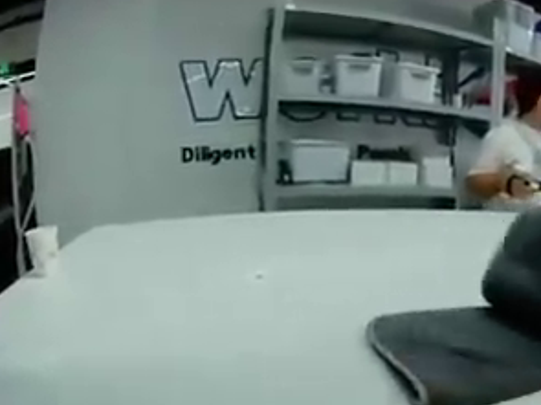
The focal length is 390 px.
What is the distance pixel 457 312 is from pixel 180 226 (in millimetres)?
789

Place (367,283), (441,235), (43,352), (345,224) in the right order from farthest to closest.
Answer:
(345,224)
(441,235)
(367,283)
(43,352)

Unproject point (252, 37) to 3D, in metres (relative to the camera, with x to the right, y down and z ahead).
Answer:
(-0.194, -1.234, 2.734)

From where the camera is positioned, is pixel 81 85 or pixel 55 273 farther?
pixel 81 85

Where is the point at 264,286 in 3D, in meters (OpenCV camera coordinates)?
(-0.009, 0.119, 0.548)

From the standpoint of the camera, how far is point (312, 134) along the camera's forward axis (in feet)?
9.427

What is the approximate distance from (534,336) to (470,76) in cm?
321.6

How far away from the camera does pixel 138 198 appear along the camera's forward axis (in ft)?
8.970

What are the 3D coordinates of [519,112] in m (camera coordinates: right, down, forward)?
(1.109, -0.486, 1.523)

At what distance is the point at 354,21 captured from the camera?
2303 millimetres

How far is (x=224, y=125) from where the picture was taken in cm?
278.5

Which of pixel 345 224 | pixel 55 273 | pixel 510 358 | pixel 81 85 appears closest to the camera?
pixel 510 358

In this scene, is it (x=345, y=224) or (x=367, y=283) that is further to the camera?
(x=345, y=224)

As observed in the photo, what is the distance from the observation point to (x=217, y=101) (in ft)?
9.047

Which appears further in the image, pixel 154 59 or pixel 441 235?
pixel 154 59

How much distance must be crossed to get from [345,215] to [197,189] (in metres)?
1.854

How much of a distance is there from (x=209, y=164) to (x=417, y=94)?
1479 millimetres

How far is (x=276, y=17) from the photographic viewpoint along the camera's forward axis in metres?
2.109

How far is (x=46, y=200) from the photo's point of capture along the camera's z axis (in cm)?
253.2

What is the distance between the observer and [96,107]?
101.05 inches

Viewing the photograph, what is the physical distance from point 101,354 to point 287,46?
8.943ft

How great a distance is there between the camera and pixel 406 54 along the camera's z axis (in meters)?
2.879

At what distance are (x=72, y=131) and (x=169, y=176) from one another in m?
0.837
